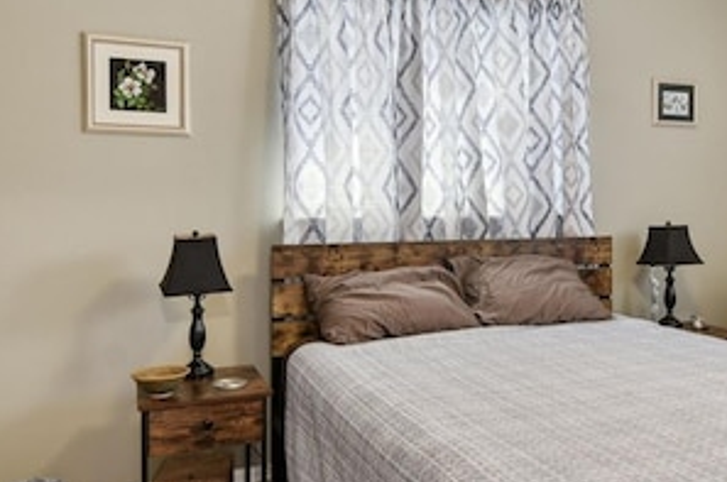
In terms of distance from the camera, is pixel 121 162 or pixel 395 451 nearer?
pixel 395 451

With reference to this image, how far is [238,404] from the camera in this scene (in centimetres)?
249

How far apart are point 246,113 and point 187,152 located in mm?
312

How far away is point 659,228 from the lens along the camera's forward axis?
3443 mm

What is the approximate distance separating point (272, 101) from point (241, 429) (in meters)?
1.43

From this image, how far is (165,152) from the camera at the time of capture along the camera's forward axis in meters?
2.91

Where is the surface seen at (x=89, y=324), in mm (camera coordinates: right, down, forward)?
(-1104, 327, 2856)

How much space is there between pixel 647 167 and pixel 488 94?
1.16 meters

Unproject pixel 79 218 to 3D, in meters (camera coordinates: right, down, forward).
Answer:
(-1.14, -0.10, 2.82)

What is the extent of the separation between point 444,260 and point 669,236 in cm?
126

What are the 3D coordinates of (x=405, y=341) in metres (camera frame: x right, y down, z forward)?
(0.18, 0.39, 2.65)

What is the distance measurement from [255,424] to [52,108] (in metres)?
1.50

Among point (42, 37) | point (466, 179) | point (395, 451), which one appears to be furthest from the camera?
point (466, 179)

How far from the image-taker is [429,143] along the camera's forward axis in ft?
10.6

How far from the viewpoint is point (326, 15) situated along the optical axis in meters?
3.03

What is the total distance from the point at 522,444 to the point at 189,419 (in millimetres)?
1333

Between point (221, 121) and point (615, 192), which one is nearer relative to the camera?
point (221, 121)

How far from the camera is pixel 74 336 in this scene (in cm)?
284

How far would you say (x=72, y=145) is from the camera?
2.80m

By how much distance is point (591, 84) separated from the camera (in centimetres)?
359

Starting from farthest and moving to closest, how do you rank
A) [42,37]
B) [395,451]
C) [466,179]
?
[466,179] > [42,37] > [395,451]

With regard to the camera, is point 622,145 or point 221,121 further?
point 622,145

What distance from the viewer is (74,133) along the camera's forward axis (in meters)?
2.80
